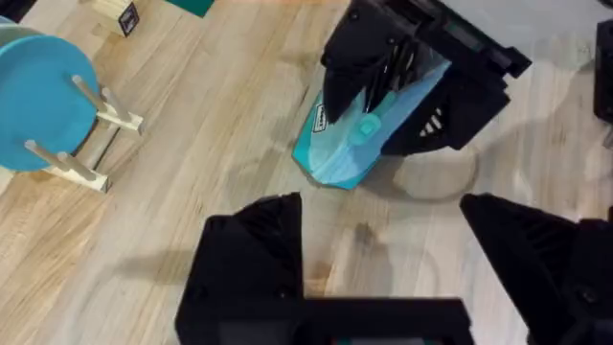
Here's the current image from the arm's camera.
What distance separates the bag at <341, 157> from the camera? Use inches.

Close to 12.6 in.

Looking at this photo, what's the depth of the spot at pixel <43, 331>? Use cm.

Maybe 29.8 cm.

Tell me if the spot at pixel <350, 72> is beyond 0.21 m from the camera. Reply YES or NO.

YES

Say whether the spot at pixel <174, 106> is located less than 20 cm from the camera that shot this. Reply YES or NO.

NO

